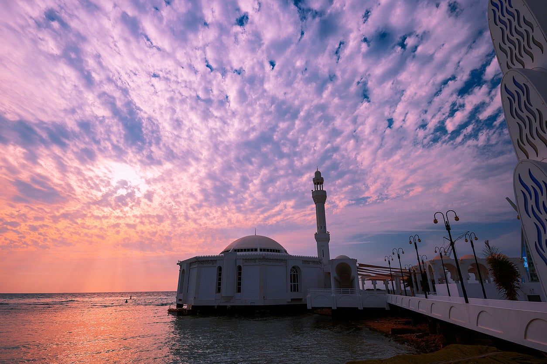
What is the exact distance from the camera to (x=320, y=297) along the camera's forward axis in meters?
36.5

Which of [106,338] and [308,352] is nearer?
[308,352]

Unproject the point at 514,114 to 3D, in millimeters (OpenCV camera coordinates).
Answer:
(9146, -2558, 10281)

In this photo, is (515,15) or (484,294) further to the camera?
(484,294)

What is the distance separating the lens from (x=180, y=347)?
21.0 meters

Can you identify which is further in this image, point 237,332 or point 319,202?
point 319,202

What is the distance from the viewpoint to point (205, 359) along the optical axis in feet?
56.0

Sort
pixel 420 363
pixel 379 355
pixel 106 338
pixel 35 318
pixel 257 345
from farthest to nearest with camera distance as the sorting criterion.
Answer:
pixel 35 318 → pixel 106 338 → pixel 257 345 → pixel 379 355 → pixel 420 363

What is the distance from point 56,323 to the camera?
127 ft

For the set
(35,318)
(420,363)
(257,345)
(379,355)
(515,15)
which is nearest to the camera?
(420,363)

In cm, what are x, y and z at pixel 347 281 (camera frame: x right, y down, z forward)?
(1360, 1842, 4984)

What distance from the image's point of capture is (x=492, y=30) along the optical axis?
12.3 meters

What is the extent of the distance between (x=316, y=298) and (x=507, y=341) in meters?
29.1

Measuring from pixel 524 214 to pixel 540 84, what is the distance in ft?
14.8

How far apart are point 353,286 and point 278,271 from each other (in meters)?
13.5

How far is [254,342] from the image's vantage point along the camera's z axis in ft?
71.5

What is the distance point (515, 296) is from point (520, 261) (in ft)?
76.8

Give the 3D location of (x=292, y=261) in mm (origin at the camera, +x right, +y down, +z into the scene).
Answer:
(3357, 14496, 49062)

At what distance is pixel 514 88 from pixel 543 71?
2.97 ft

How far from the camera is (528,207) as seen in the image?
9.33 meters

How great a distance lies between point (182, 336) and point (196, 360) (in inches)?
398

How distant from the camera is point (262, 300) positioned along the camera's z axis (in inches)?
1734

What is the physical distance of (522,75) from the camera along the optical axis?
955 cm
